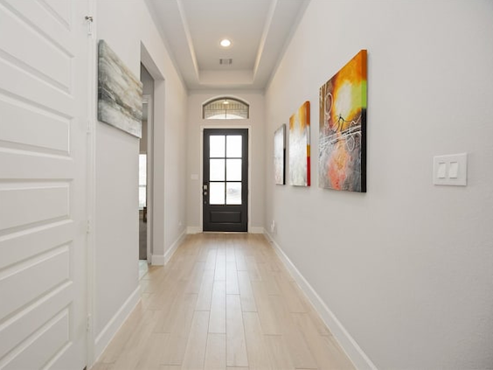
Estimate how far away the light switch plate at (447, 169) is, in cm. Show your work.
Endpoints: (432, 169), (467, 169)
Real span ≈ 12.1 cm
Apparent span = 467 − 432 = 35 px
Focal length ≈ 270 px
Depth = focal length × real span ÷ apparent span = 270 × 12.1 ÷ 35 = 93.3 cm
